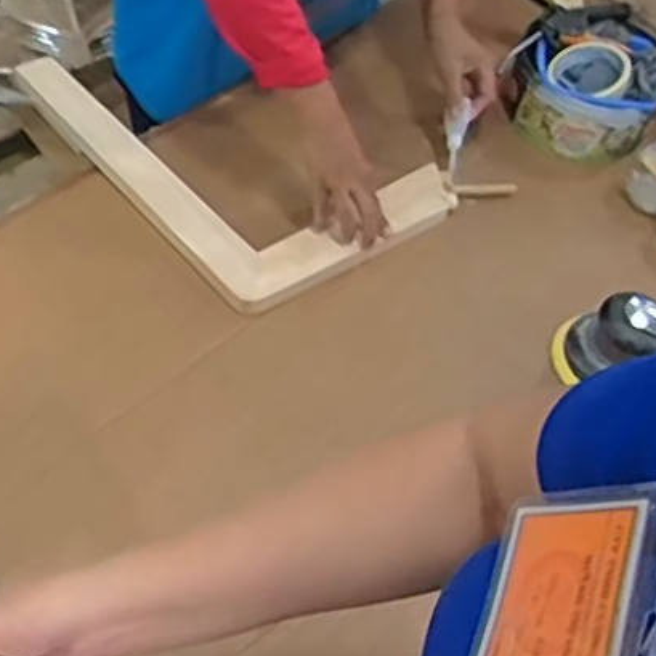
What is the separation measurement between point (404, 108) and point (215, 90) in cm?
23.8

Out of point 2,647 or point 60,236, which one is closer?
point 2,647

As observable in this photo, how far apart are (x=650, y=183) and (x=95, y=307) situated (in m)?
0.650

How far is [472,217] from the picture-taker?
106.0 centimetres

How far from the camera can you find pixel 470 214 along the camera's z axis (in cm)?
106.1

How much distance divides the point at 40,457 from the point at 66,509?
59mm

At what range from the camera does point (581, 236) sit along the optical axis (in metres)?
1.066

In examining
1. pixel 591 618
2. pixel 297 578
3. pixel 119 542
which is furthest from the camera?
pixel 119 542

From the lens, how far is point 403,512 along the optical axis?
0.456 metres

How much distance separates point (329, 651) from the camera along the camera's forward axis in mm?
748

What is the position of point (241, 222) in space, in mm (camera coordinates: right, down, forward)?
(-99, -120, 1014)

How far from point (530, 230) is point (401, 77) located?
26.5cm

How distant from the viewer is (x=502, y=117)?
1135mm

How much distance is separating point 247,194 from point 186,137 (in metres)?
0.118

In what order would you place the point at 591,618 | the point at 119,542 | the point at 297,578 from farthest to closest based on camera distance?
1. the point at 119,542
2. the point at 297,578
3. the point at 591,618

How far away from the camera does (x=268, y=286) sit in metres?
0.942

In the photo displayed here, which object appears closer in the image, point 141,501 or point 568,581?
point 568,581

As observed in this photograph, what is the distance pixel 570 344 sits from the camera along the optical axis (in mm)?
945

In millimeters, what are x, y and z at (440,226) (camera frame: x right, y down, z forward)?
(129, -116, 1043)

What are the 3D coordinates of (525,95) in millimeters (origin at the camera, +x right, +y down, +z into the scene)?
(237, -281, 1106)

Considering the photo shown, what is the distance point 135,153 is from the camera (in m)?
1.018

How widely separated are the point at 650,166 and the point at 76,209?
2.183ft

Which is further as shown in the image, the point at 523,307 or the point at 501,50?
the point at 501,50
